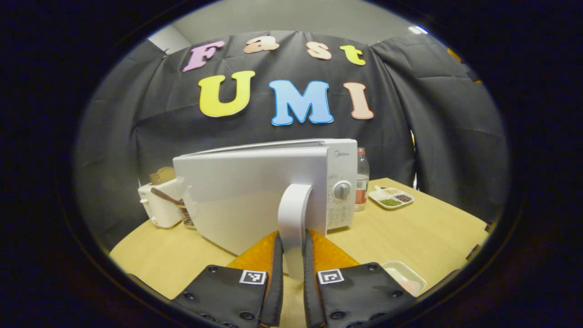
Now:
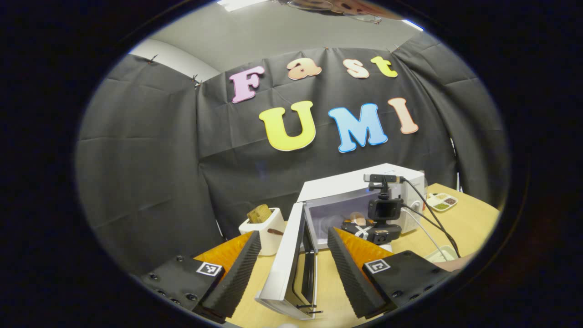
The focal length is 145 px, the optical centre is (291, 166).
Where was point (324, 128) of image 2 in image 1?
[261, 99]
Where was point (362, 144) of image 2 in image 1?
[301, 119]
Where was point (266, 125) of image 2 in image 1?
[202, 90]
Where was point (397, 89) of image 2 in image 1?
[359, 75]
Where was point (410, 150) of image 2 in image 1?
[359, 137]
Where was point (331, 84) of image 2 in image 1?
[285, 59]
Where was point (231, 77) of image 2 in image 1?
[193, 50]
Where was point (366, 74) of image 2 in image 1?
[328, 56]
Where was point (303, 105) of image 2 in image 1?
[244, 75]
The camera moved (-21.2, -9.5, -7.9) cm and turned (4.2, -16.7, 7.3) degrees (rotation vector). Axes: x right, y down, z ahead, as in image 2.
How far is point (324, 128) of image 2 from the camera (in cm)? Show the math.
Match in image 1: (261, 99)
Lens distortion: too large to triangulate
Depth ≈ 85.0 cm
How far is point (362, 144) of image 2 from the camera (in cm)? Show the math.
Match in image 1: (301, 119)
Lens distortion: too large to triangulate
Depth ≈ 82.1 cm
